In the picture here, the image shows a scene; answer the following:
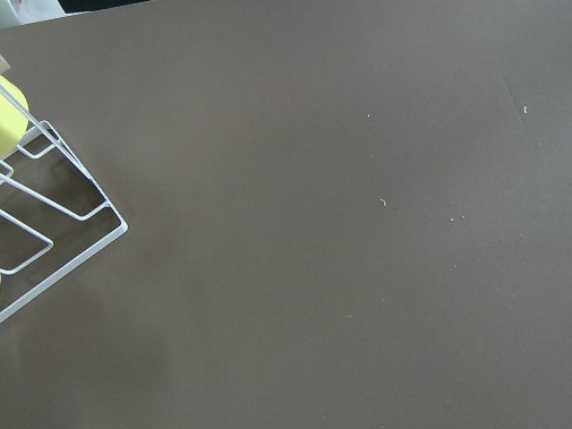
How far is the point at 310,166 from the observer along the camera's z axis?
0.478m

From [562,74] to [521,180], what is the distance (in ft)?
0.406

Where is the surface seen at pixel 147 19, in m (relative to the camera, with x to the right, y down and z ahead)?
(-0.139, -0.197, 0.527)

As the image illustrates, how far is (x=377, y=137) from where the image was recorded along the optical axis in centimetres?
48.7

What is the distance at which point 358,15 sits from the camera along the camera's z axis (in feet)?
1.735

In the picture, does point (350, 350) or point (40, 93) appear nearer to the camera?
point (350, 350)

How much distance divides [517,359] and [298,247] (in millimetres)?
198

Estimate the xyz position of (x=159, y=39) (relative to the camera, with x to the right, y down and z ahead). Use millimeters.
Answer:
(-126, -175, 520)

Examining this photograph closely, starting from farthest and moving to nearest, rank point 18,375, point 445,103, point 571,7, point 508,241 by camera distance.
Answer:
point 571,7
point 445,103
point 508,241
point 18,375

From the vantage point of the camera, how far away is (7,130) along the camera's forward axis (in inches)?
15.27

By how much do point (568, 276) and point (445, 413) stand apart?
15.7cm

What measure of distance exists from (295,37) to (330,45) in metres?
0.036

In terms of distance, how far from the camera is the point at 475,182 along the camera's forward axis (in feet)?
1.549

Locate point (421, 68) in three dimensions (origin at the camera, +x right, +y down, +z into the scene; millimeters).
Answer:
(132, -142, 509)

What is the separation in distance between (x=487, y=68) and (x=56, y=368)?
1.546ft

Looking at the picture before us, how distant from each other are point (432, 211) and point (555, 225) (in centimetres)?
10.7

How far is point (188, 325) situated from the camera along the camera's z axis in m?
0.435

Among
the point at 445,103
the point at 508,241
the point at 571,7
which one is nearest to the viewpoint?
the point at 508,241

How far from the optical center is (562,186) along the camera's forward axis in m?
0.471

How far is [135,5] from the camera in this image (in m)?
0.531

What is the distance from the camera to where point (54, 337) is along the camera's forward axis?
43.3 cm

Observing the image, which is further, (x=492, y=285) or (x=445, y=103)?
(x=445, y=103)
